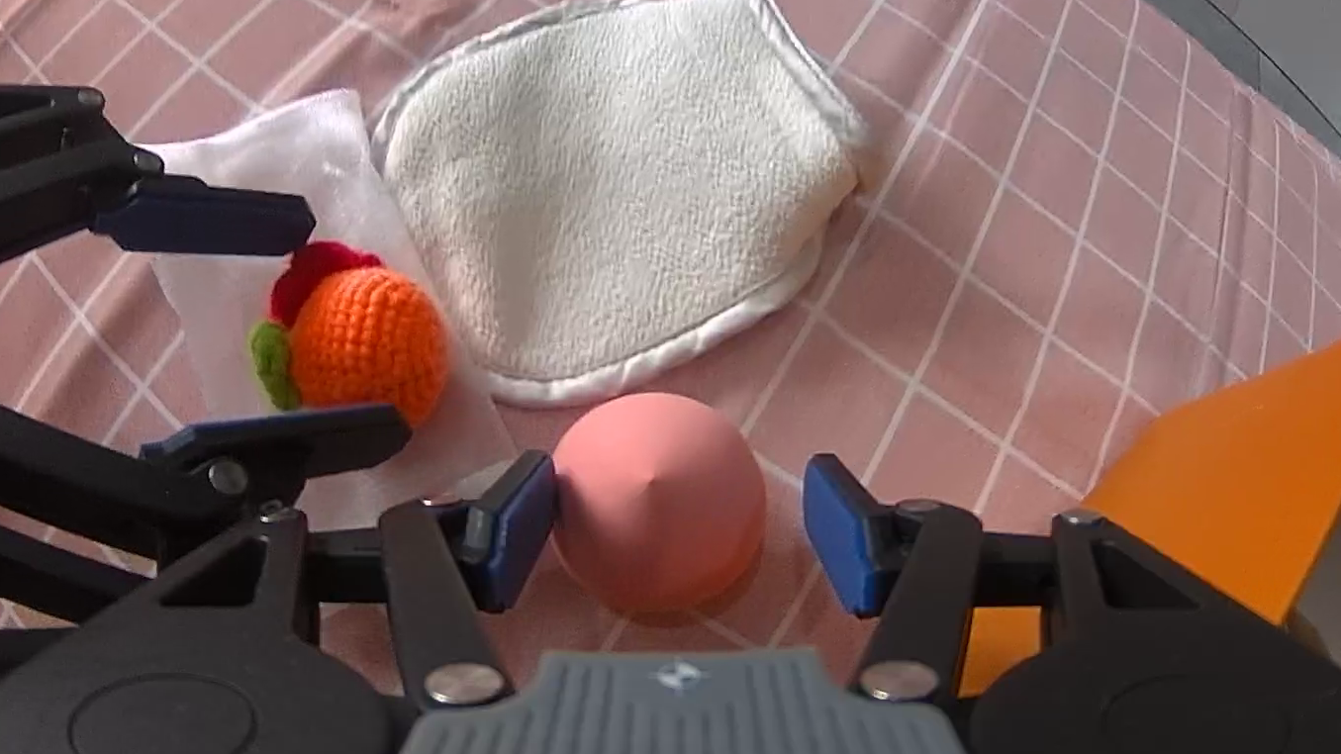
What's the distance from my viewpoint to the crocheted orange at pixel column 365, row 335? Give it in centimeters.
15.7 cm.
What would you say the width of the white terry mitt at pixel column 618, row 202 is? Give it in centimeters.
12.7 cm.
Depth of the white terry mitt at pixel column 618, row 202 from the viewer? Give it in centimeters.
21.7 cm.
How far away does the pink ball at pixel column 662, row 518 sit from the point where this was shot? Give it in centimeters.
13.8 cm.
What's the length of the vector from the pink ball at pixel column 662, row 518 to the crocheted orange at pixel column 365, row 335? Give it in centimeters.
7.8 cm.
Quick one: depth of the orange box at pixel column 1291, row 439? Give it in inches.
5.2 in.
